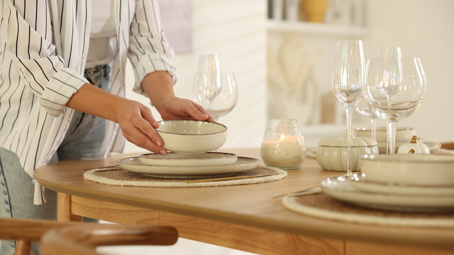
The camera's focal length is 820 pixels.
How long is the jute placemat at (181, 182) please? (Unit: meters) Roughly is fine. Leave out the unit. 0.4
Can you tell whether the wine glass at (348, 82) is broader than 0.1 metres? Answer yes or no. no
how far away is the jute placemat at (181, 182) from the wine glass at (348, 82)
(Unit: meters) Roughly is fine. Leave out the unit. 0.4
